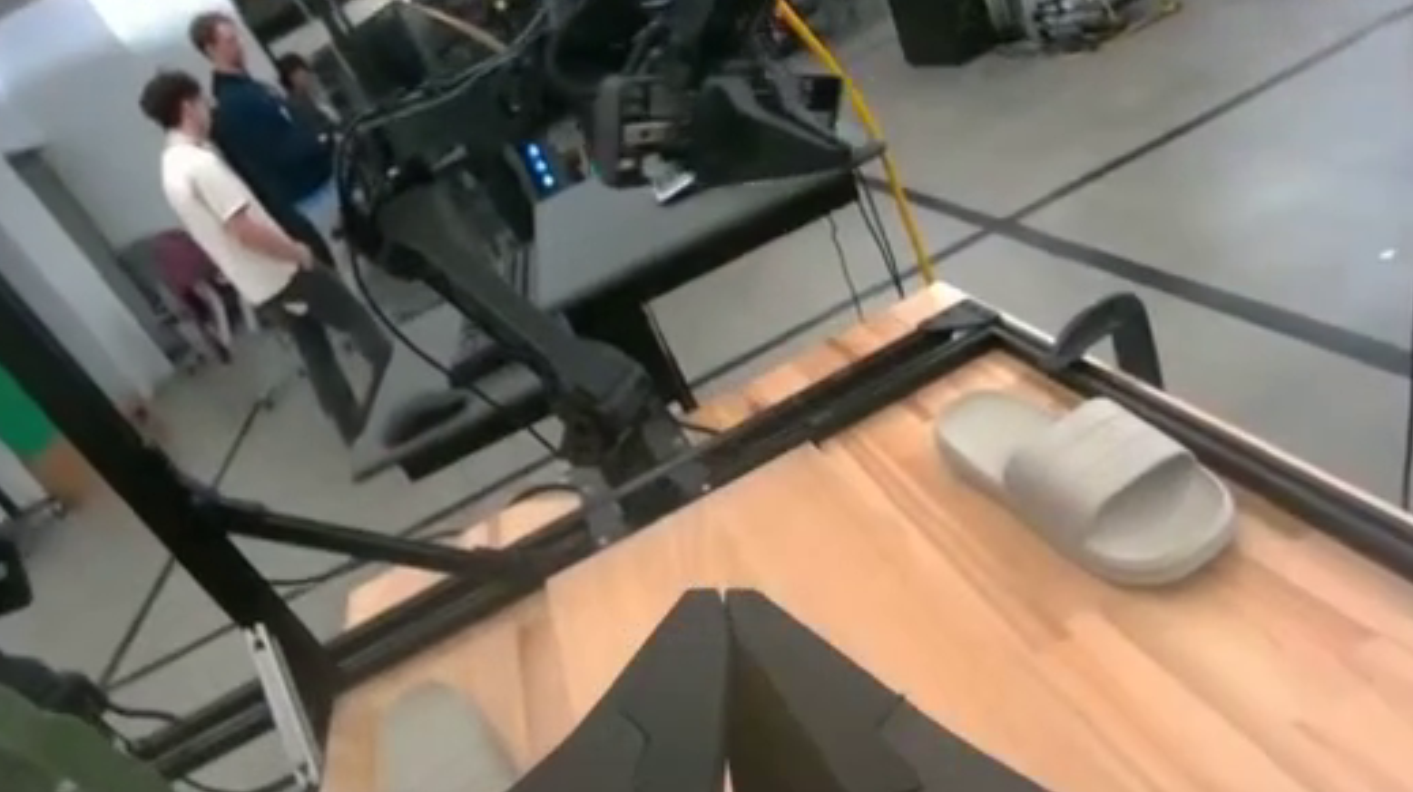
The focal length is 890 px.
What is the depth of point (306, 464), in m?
3.753
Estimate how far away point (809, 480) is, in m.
0.537
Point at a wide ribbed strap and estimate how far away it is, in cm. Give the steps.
Position in the image: (1076, 464)
Opposite edges: (1020, 516), (1139, 420)
Size in pixels = √((1139 - 1020)² + (516 - 420)²) = 153 px
Physical size ≈ 9.9 cm
Distance from the camera = focal length · physical size / size in pixels = 890 · 9.9 / 153 = 57.6 cm
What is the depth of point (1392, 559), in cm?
48.0
